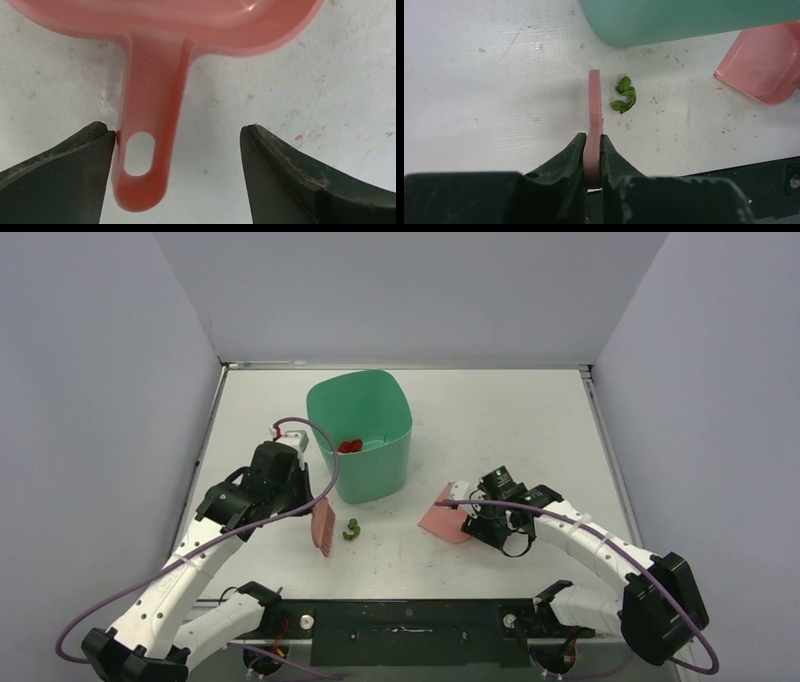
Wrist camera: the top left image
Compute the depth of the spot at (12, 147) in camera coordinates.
around 7.1 inches
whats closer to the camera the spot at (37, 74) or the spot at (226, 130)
the spot at (37, 74)
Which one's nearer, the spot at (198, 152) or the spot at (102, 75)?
the spot at (102, 75)
